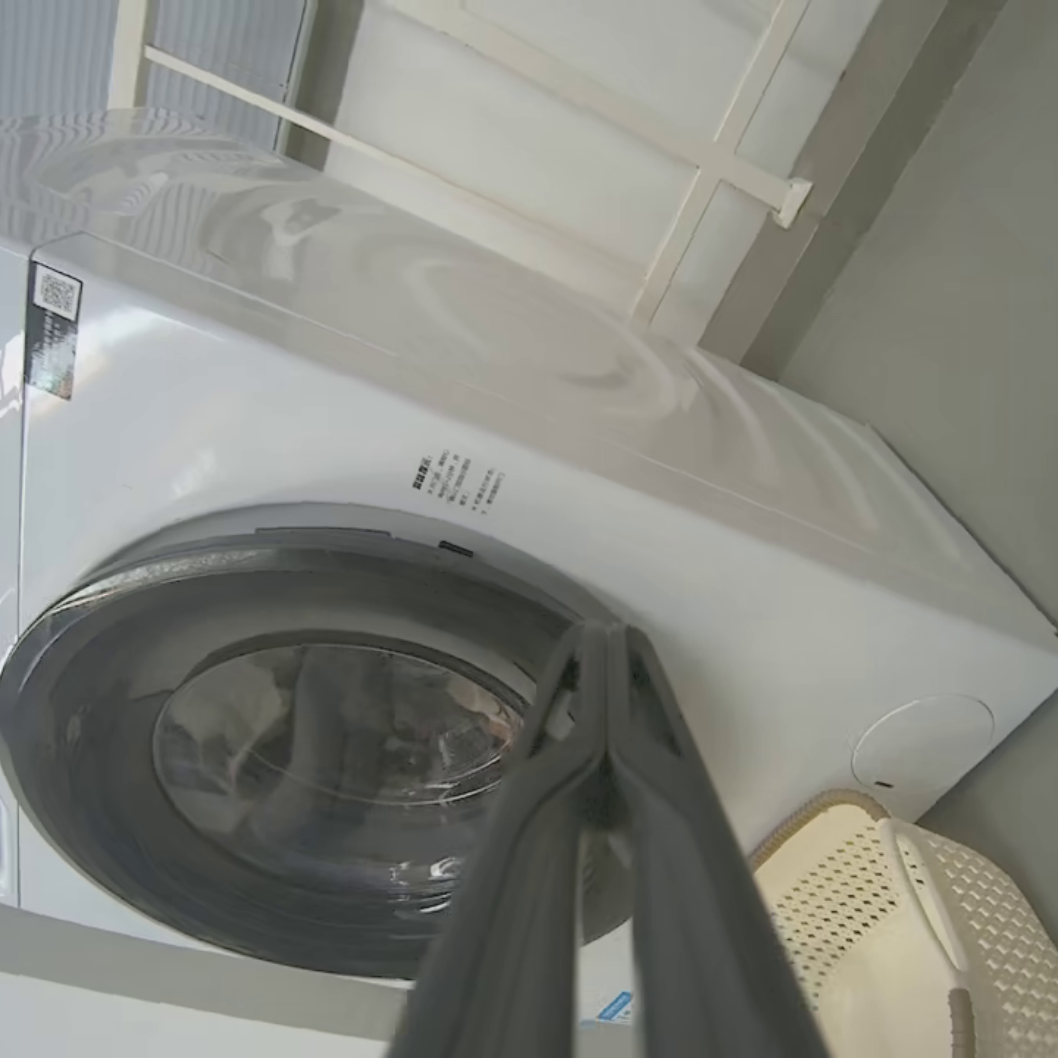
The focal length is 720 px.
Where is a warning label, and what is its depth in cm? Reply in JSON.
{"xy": [462, 482], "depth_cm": 39.3}
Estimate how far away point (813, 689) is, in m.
0.486
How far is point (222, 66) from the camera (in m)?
0.949
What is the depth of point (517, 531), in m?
0.411
